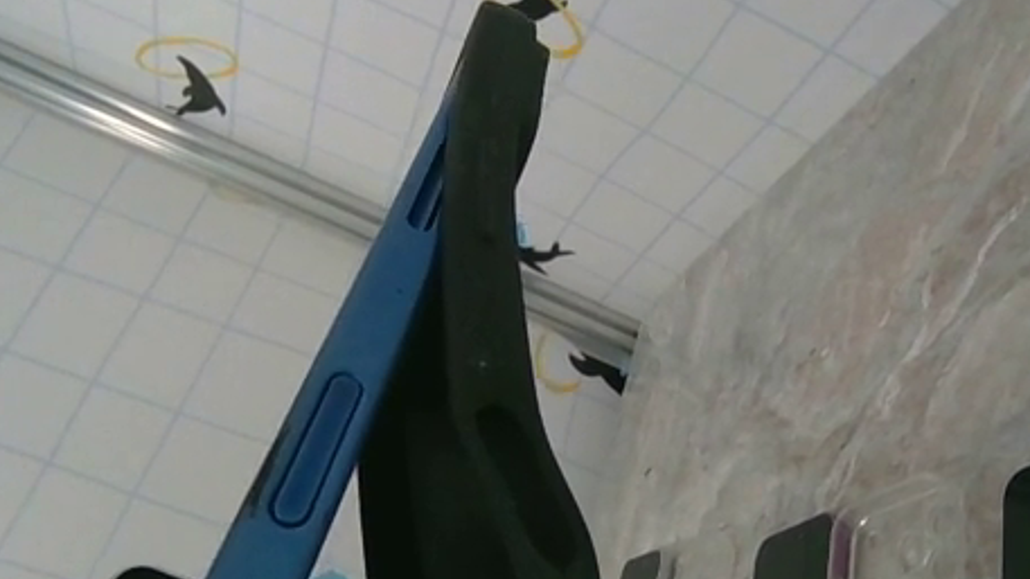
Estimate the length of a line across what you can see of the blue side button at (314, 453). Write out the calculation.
Physical span ≈ 1.7 cm
Opposite edges: (283, 522), (350, 377)
Apparent span = √((350 − 283)² + (522 − 377)²) = 160 px
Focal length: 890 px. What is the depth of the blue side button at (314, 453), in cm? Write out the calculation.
Depth = focal length × physical span ÷ apparent span = 890 × 1.7 ÷ 160 = 9.5 cm
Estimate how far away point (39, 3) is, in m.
0.76
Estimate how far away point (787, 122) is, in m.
0.67
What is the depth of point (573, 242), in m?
0.87
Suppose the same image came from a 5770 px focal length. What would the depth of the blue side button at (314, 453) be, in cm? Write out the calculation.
Depth = focal length × physical span ÷ apparent span = 5770 × 1.7 ÷ 160 = 61.3 cm
